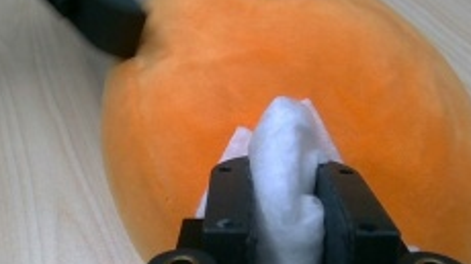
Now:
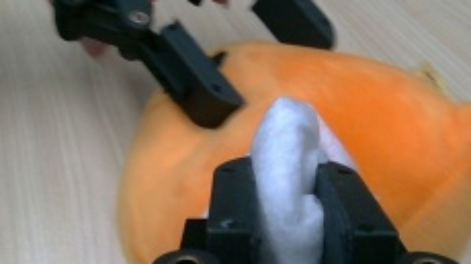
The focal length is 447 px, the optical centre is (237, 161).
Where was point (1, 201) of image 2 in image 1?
out of view
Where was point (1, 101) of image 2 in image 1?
out of view
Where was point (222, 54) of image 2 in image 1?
moved
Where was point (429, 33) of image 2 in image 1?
out of view
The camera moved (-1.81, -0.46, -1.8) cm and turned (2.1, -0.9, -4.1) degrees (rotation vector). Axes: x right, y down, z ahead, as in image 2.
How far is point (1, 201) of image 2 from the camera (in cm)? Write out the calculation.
Match in image 1: out of view, so can't triangulate
Estimated depth ≈ 23.1 cm
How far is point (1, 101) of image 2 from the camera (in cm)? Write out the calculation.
Match in image 1: out of view, so can't triangulate
Estimated depth ≈ 28.1 cm
